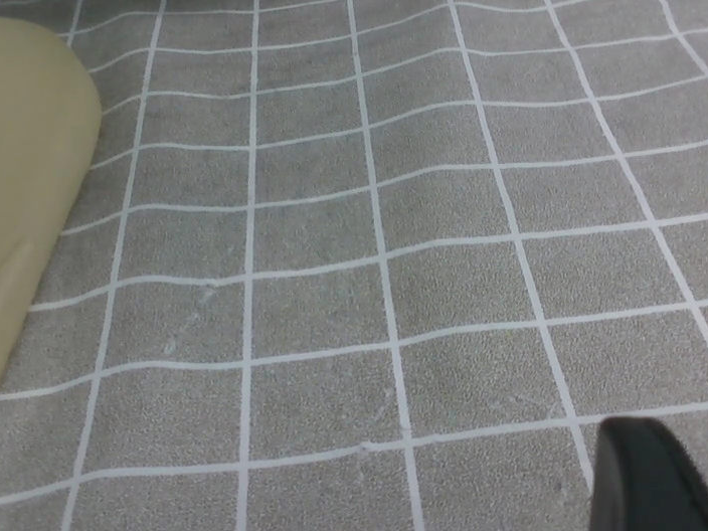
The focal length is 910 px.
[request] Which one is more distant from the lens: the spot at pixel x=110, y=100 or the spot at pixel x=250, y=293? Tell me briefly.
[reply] The spot at pixel x=110, y=100.
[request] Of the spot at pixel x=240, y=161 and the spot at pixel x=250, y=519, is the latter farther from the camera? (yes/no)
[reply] no
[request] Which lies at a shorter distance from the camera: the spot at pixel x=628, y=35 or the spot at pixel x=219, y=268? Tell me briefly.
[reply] The spot at pixel x=219, y=268 sits closer.
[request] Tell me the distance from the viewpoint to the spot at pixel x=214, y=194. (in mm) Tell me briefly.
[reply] Estimated at 374 mm.
